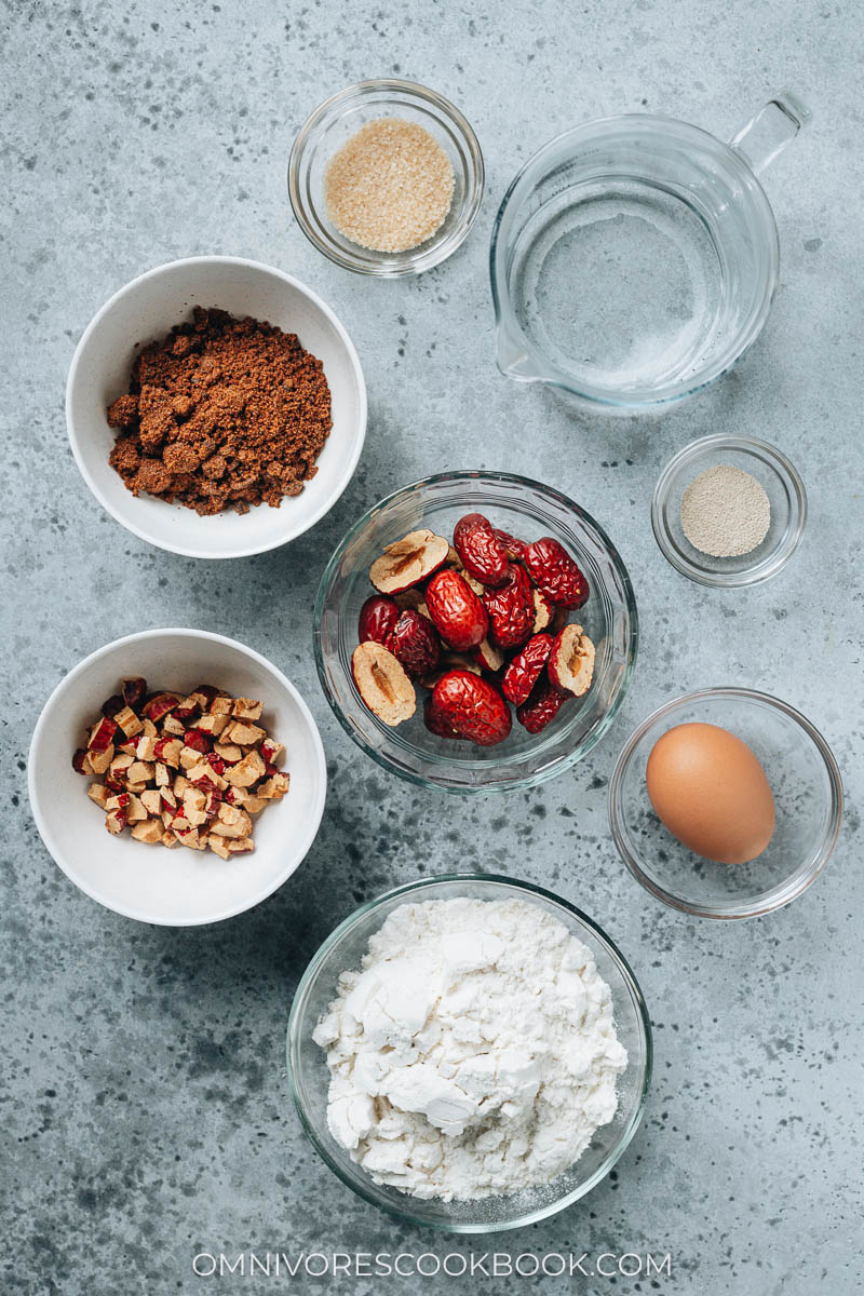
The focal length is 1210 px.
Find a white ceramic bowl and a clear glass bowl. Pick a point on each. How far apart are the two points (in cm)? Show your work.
White ceramic bowl: at (157, 322), depth ≈ 47.1 cm
Clear glass bowl: at (319, 1076), depth ≈ 47.7 cm
Offset across the image ≈ 30.3 cm
Depth offset = 47.7 − 47.1 = 0.6 cm
Distance = √(offset across the image² + depth offset²) = √(30.3² + 0.6²) = 30.3 cm
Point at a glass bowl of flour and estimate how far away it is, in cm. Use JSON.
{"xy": [469, 1052], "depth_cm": 43.9}
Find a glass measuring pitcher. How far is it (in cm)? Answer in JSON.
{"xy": [638, 257], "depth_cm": 50.5}
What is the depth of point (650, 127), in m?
0.49
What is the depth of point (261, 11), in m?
0.49
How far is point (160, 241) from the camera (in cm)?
49.5
